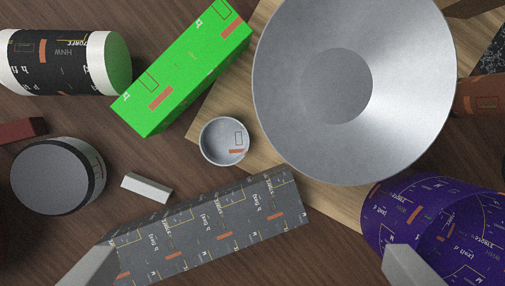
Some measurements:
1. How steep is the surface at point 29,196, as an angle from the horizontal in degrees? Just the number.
0
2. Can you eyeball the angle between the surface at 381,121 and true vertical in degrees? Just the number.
52
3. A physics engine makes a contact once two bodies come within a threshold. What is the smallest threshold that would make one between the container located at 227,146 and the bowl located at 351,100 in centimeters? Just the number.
3.2
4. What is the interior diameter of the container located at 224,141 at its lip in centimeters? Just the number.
5.3
